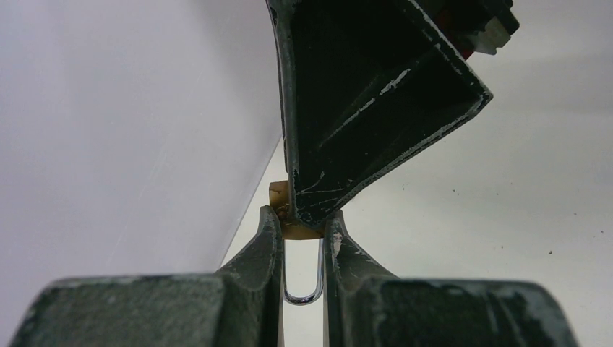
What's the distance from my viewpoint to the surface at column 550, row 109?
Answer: 394 millimeters
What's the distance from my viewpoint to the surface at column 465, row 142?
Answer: 458 millimeters
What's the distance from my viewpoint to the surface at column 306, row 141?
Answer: 104 millimeters
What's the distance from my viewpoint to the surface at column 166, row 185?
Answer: 694 millimeters
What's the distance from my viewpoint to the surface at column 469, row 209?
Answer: 420 millimeters
